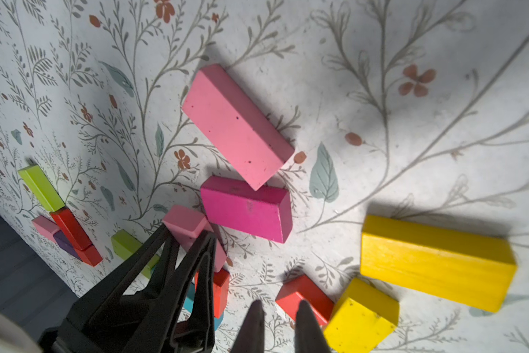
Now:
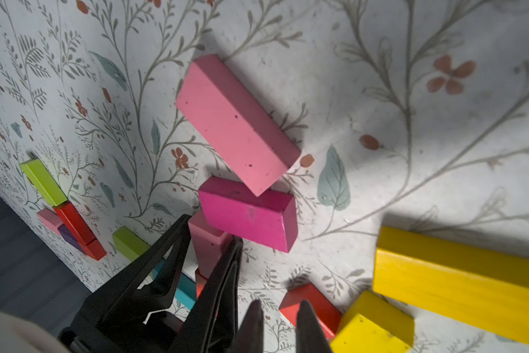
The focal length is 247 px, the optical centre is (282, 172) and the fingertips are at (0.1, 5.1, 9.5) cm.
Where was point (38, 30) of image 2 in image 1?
[49, 42]
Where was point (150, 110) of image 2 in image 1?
[155, 114]
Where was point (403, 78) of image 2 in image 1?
[380, 83]
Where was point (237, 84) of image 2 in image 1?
[238, 90]
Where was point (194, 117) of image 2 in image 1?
[199, 119]
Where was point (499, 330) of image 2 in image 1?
[468, 301]
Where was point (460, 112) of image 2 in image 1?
[426, 111]
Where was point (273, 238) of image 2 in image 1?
[270, 229]
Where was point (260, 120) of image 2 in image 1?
[259, 121]
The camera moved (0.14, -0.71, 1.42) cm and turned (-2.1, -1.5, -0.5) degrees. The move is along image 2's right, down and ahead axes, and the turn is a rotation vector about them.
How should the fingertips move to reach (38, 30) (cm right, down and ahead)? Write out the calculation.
Match in image 1: (49, 42)
Lens distortion: small
With the camera's turn undone = (49, 42) rotated by (2.1, 1.5, 0.5) degrees = (58, 32)
Shift in x = 58 − 38 = 20 px
Pixels from centre = 58 − 282 = -224 px
Depth = (focal length × move right − pixels from centre × move ahead) / shift = (247 × 0.14 − (-224) × 1.42) / 20 = (34.58 − (-318.08)) / 20 = 352.66 / 20 = 17.6 cm
Right of the camera ≈ -17.4 cm
Down from the camera ≈ -9.5 cm
From the fingertips = (right, down, depth) − fingertips = (-17.4, -9.5, 17.6) − (0.1, 5.1, 9.5) = (-17.5, -14.6, 8.1) cm
If I closed now, would that point be between the fingertips? no
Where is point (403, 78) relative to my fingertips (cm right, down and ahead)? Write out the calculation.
Match in image 1: (380, 83)
Lens distortion: small
With the camera's turn undone = (380, 83) rotated by (2.1, 1.5, 0.5) degrees = (390, 72)
Shift in x = 390 − 403 = -13 px
Pixels from centre = 390 − 282 = 108 px
Depth = (focal length × move right − pixels from centre × move ahead) / shift = (247 × 0.14 − 108 × 1.42) / (-13) = (34.58 − 153.36) / (-13) = -118.78 / (-13) = 9.1 cm
Right of the camera ≈ 4.5 cm
Down from the camera ≈ -3.2 cm
From the fingertips = (right, down, depth) − fingertips = (4.5, -3.2, 9.1) − (0.1, 5.1, 9.5) = (4.4, -8.3, -0.4) cm
If I closed now, would that point be between the fingertips? no
